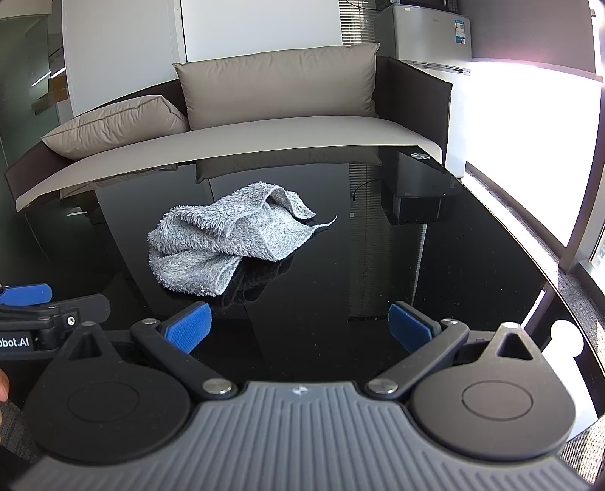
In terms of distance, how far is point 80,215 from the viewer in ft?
1.40

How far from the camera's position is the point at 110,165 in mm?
834

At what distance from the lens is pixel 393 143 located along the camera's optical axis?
742mm

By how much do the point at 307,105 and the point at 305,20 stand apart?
1.942 ft

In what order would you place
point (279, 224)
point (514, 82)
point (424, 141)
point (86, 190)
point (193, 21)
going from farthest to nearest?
point (193, 21), point (514, 82), point (424, 141), point (86, 190), point (279, 224)

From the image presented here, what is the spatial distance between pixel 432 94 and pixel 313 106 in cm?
57.1

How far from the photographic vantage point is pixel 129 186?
20.25 inches

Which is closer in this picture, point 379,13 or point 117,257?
point 117,257

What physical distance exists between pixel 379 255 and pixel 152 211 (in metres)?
0.33

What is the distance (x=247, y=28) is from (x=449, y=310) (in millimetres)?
1661

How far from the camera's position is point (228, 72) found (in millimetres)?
1099

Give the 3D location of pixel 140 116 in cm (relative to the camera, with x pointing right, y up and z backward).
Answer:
(-76.8, 58.7, -109.0)

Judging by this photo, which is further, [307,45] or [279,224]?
[307,45]

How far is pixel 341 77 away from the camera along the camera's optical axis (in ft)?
3.58

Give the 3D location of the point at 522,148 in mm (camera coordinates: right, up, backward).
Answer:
(1051, 432, -971)

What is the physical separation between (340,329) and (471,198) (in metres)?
0.28

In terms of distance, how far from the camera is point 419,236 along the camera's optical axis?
273 millimetres

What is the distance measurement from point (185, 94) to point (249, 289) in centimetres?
133.3

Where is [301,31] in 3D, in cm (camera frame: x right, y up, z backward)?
(0.4, 113.4, -122.6)

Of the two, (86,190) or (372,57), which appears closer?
(86,190)

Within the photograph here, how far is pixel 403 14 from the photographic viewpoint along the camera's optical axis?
1025 mm

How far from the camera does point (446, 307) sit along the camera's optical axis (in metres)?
0.19

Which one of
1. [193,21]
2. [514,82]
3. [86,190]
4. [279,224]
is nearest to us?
[279,224]
